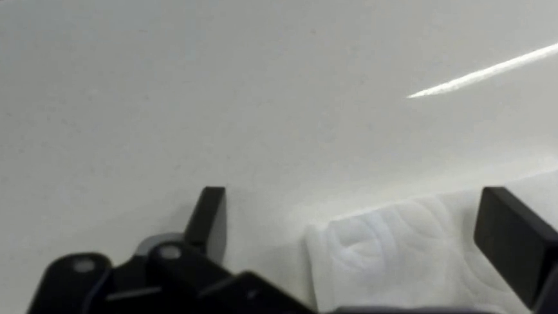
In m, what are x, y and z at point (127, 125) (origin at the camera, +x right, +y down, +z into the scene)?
(-0.048, -0.010, 0.148)

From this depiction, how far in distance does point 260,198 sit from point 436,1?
101 millimetres

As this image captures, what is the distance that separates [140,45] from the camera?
14.8 cm

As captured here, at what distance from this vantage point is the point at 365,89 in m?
0.175

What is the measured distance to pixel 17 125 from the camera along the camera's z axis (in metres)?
0.138

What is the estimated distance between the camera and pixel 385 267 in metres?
0.174

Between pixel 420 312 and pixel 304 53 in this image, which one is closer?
pixel 420 312

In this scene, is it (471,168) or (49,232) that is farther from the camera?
(471,168)

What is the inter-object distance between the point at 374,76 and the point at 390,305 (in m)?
0.084

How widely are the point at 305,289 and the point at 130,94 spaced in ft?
0.294

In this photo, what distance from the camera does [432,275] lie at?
0.589 feet

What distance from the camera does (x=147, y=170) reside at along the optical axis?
150 mm

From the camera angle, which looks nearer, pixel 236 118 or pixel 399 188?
pixel 236 118

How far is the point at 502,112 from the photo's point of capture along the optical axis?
194 mm

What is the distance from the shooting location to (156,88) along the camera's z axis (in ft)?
0.493

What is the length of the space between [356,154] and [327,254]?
3.8 cm

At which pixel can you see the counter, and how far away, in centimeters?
[103,129], 14.6 centimeters

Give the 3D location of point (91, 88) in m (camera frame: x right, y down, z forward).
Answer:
(-0.058, -0.021, 0.144)
